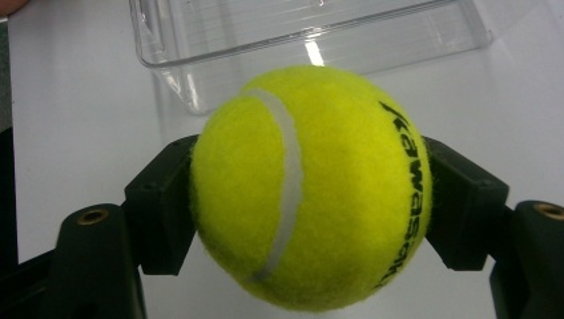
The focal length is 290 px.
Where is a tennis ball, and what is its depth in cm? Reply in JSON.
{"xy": [310, 189], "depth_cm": 6.4}
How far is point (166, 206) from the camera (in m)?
0.07
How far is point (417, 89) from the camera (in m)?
0.23
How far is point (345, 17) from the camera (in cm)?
24.9
